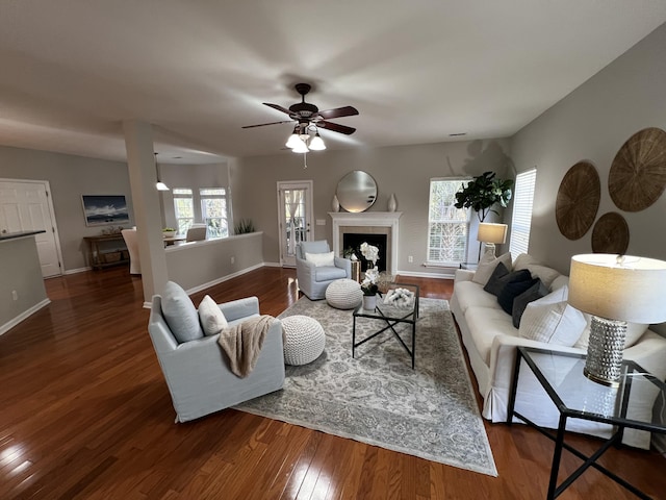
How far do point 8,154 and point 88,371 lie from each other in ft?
18.2

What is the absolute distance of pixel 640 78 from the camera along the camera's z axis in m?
1.92

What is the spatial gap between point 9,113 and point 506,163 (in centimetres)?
701

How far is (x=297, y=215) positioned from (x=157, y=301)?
452 centimetres

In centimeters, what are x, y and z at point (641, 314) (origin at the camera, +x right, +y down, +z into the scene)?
(140, 29, 125)

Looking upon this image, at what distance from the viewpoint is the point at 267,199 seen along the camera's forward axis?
6504 millimetres

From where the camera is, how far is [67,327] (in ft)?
11.4

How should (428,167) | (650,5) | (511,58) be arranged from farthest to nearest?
(428,167) → (511,58) → (650,5)

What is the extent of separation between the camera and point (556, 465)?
131 centimetres

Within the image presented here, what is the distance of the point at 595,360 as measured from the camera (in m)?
1.50

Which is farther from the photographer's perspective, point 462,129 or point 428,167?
point 428,167

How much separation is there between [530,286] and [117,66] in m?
3.99

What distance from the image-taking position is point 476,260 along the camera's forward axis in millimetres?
5305

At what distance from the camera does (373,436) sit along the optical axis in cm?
182

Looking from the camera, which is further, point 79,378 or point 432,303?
point 432,303

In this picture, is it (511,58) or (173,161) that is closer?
(511,58)

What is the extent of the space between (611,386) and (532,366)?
1.12 feet

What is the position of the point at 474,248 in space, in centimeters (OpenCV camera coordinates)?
(269, -3, 527)

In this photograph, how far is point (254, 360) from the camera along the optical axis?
2.03 meters

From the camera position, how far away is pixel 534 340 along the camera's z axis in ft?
6.18

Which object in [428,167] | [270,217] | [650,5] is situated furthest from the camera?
[270,217]

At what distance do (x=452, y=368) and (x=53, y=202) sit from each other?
26.8 ft

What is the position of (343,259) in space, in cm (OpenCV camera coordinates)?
(18, 16, 457)
